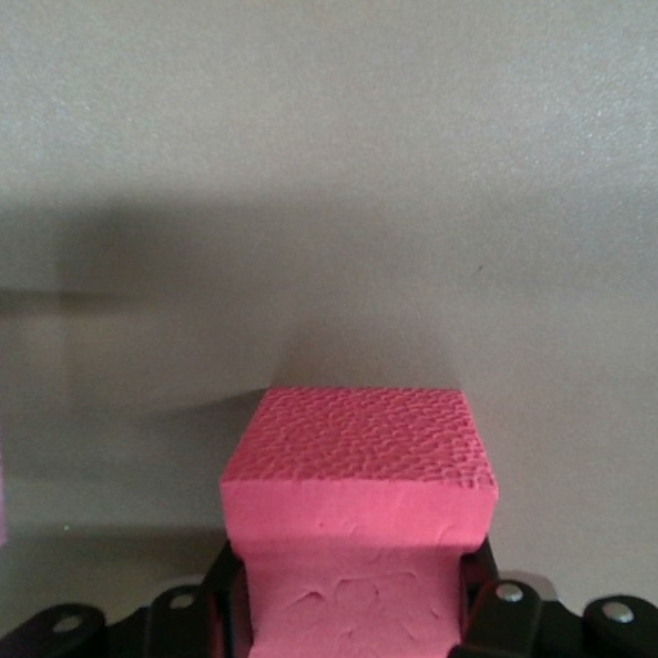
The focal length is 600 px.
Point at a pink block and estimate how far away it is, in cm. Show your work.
Position in the image: (359, 491)
Edge pixels: (230, 539), (482, 539)
Size in the image = 482 − 230 = 252 px
Actual size ≈ 5.3 cm
Depth = focal length × actual size ÷ size in the image = 600 × 5.3 ÷ 252 = 12.6 cm
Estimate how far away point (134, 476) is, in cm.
18.7
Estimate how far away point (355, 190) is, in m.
0.169
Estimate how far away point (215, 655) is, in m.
0.094
